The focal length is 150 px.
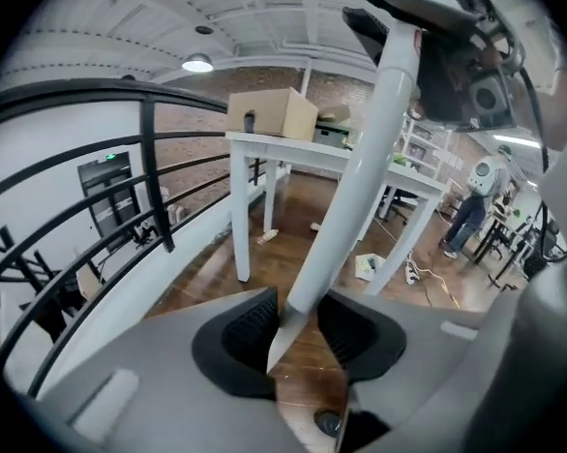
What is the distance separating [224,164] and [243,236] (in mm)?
3662

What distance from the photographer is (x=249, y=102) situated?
36.5 cm

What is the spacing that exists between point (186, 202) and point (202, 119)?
269.3 centimetres

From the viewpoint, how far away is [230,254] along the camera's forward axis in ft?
3.325

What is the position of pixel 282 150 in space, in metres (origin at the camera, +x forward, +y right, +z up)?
(0.423, -0.007, 0.238)

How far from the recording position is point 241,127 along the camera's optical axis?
16.15 inches

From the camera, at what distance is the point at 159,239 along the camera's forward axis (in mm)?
694

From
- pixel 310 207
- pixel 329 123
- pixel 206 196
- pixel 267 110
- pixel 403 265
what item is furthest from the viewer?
pixel 206 196

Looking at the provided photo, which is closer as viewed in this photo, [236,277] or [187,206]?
[236,277]

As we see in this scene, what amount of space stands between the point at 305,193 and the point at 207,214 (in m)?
1.550

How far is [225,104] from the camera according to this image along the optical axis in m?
0.829

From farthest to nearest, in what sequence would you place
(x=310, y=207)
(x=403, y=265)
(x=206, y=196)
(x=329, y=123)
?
(x=206, y=196) > (x=310, y=207) > (x=403, y=265) > (x=329, y=123)

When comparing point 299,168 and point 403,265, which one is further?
point 299,168

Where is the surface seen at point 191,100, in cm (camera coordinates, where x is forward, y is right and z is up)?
(56.1, -51.7, 67.0)

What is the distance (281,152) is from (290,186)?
2080 mm

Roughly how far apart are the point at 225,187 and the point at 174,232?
134.86 inches

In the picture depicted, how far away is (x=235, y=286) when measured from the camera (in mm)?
807

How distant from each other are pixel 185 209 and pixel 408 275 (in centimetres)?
569.9

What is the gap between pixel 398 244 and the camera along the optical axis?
550 millimetres

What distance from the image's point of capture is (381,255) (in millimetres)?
1182

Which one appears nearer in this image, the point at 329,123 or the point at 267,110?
the point at 267,110

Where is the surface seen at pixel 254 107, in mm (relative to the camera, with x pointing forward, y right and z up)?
(364, -93, 358)

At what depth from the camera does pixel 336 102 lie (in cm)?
233.4
